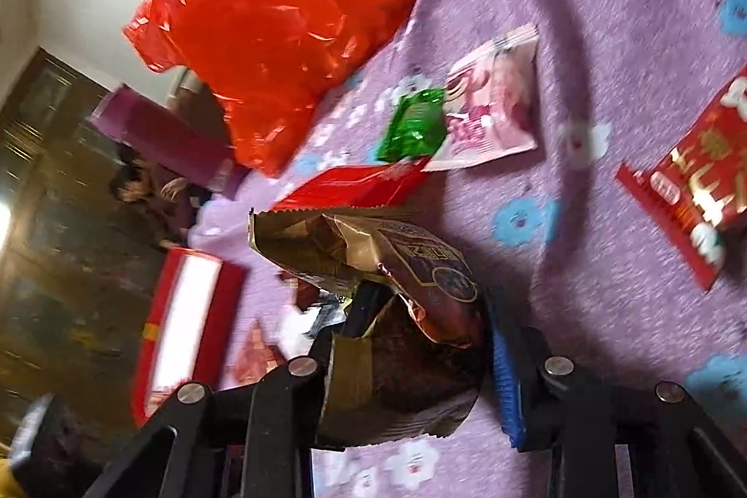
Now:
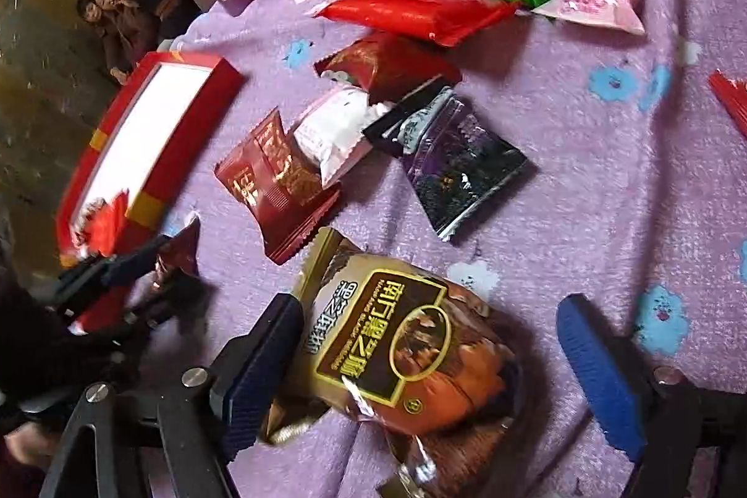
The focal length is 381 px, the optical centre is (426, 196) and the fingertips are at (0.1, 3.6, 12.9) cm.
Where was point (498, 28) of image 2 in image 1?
[413, 189]
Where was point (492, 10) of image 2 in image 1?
[394, 180]
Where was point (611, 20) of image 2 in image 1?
[497, 146]
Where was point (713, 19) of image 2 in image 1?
[620, 76]
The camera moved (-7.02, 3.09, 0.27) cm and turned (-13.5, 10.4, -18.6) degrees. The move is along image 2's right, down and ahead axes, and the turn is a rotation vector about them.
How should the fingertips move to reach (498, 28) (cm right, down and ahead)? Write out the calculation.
In image 1: (413, 189)
Lens distortion: noticeable, but triangulation still works here
Corrected for the turn = (413, 189) rotated by (13.5, -10.4, 18.6) degrees = (360, 82)
Shift in x = 360 - 498 = -138 px
Pixels from centre = 360 - 426 = -66 px
Depth = (focal length * move right - pixels from centre * move ahead) / shift = (381 * (-7.02) - (-66) * 0.27) / (-138) = (-2674.62 - (-17.82)) / (-138) = -2656.8 / (-138) = 19.3 cm
Right of the camera: about 3.9 cm
Down from the camera: about -9.2 cm
Offset = (right, down, depth) - fingertips = (3.9, -9.2, 19.3) - (0.1, 3.6, 12.9) = (3.8, -12.8, 6.4) cm
Is that point where the fingertips would close? no
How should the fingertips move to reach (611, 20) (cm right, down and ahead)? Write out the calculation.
In image 1: (497, 146)
Lens distortion: too large to triangulate
Depth: about 14.2 cm
Right of the camera: about 8.2 cm
Down from the camera: about -7.9 cm
Offset = (right, down, depth) - fingertips = (8.2, -7.9, 14.2) - (0.1, 3.6, 12.9) = (8.1, -11.5, 1.3) cm
Is that point where the fingertips would close? no
